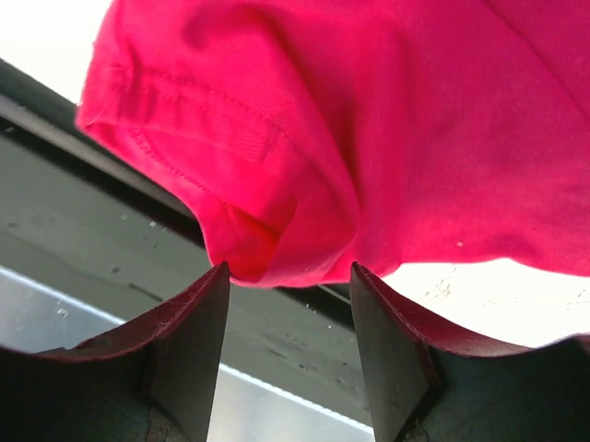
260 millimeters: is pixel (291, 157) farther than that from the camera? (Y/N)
N.
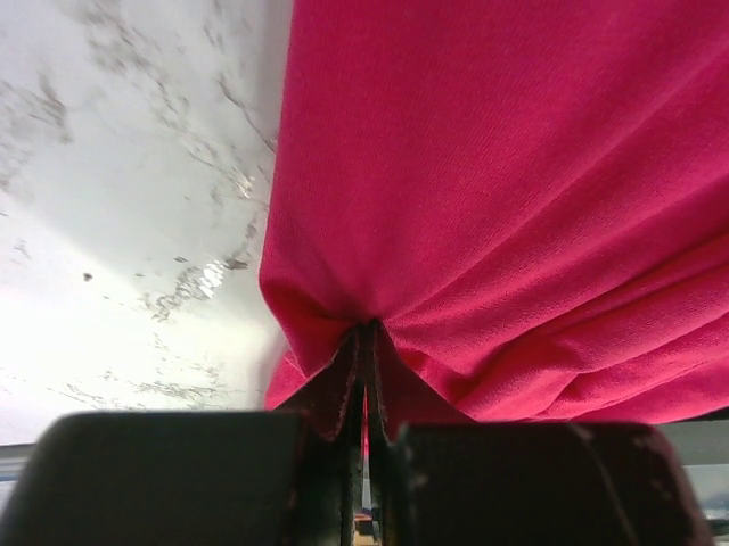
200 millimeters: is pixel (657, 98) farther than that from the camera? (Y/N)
N.
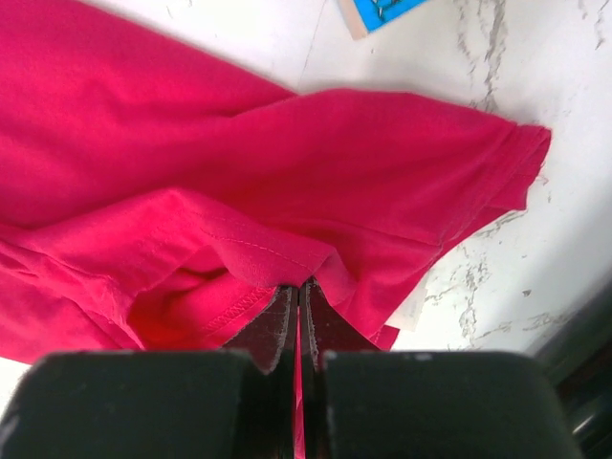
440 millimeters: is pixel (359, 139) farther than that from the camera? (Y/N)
N.
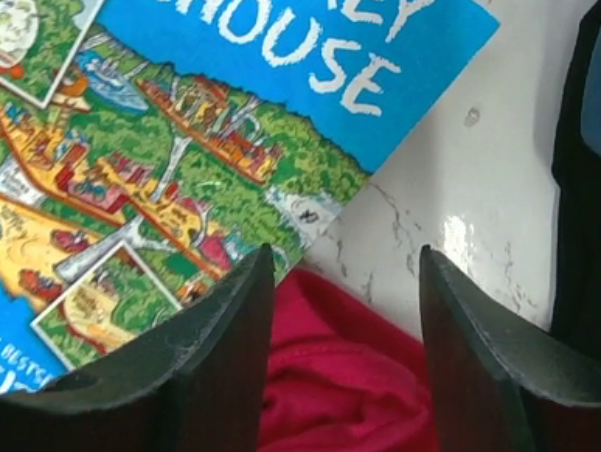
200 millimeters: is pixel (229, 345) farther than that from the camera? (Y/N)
N.
